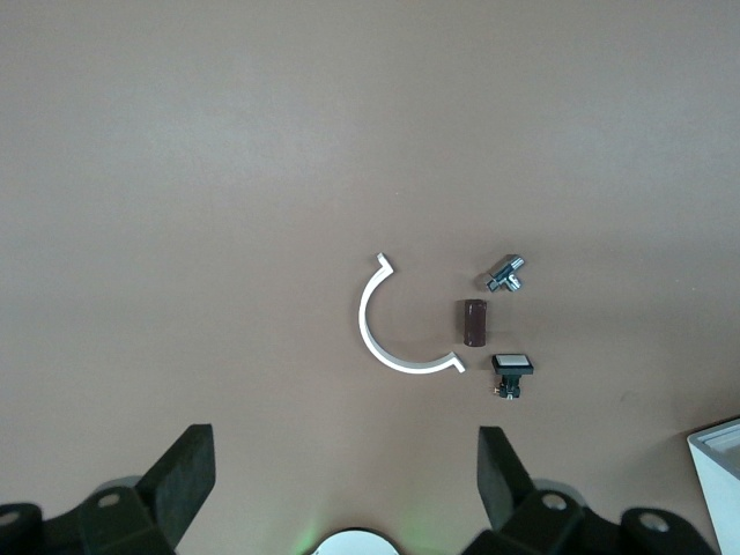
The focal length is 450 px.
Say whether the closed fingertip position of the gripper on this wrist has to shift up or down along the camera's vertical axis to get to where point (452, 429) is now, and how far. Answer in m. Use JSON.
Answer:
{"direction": "down", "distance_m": 0.156}

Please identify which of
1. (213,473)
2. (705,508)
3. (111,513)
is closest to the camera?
(111,513)

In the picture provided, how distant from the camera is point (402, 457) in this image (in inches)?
26.60

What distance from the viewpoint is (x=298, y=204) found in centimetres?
59.8

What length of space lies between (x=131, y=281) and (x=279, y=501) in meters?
0.400

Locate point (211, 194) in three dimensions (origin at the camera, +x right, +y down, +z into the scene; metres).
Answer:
(-0.218, -0.117, 0.598)

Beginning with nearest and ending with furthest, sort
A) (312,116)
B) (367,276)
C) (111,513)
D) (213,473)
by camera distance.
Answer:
(111,513), (213,473), (312,116), (367,276)

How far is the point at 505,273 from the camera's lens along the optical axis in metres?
0.596

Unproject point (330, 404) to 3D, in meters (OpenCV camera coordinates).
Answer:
(-0.064, 0.179, 0.659)

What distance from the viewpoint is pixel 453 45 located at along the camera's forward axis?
55.2 cm

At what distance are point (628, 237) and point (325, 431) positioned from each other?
0.508m

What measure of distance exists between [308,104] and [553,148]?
320 millimetres

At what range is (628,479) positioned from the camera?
26.65 inches

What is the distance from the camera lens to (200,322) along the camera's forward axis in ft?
2.088

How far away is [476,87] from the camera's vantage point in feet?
1.844

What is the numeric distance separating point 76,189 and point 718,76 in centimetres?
84.1

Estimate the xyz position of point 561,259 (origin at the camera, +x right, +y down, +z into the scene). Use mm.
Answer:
(255, -31, 607)

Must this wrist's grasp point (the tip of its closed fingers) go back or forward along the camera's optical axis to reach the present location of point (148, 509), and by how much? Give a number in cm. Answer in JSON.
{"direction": "back", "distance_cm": 5.2}

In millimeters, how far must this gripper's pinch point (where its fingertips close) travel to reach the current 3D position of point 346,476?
573

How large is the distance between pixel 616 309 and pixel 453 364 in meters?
0.239

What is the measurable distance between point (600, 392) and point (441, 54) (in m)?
0.516

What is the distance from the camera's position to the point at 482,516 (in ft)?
2.280

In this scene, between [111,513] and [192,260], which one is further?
[192,260]

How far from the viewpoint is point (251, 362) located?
648 mm

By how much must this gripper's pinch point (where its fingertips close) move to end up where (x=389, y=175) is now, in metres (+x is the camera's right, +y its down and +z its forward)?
(0.031, -0.203, 0.424)
